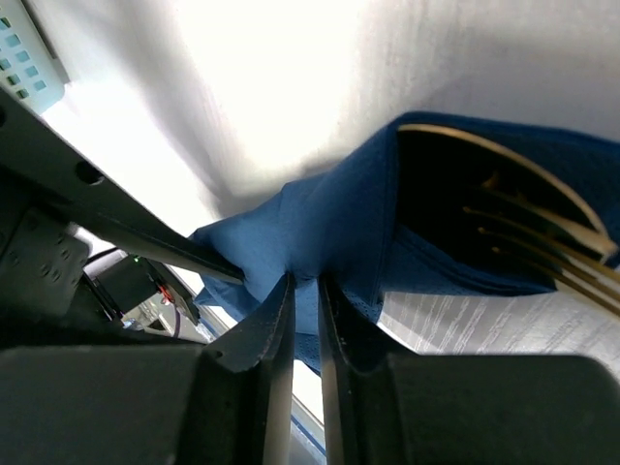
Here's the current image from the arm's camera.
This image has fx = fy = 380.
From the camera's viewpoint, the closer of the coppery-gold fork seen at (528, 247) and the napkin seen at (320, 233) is the coppery-gold fork.
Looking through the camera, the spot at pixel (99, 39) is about 194 millimetres away.
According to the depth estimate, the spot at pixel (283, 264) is 157 millimetres from the camera.
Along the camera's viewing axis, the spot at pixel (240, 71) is 120 millimetres out.
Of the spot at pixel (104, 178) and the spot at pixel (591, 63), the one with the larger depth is the spot at pixel (104, 178).
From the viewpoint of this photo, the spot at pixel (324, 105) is 101 millimetres away.
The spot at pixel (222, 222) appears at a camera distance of 174 millimetres.
